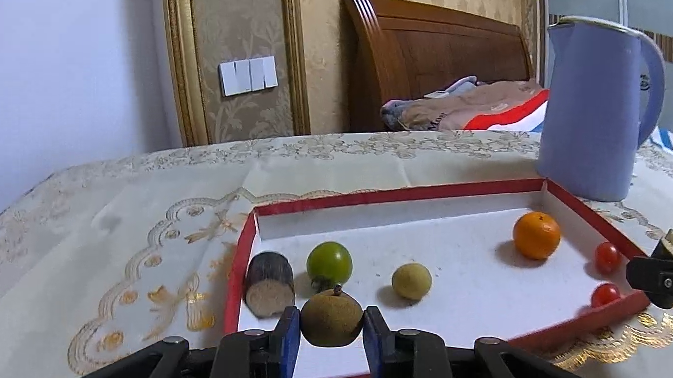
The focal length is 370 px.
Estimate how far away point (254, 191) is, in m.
0.432
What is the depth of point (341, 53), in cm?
118.5
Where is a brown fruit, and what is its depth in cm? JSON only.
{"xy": [330, 315], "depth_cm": 14.2}
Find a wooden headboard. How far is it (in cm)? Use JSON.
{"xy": [414, 49], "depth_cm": 130.1}
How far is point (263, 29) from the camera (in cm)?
91.1
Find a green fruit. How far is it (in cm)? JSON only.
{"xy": [330, 264], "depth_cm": 26.2}
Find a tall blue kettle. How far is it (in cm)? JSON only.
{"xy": [595, 127], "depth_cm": 35.8}
